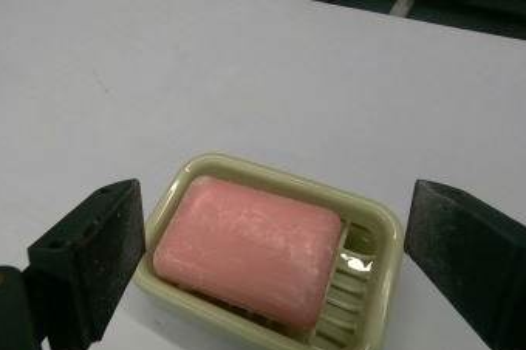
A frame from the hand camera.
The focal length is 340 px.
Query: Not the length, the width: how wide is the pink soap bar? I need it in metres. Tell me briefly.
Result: About 0.053 m.
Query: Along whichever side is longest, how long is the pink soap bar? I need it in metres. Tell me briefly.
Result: About 0.076 m, I think.
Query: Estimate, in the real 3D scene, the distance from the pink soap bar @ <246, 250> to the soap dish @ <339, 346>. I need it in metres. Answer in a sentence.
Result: It's about 0.057 m.
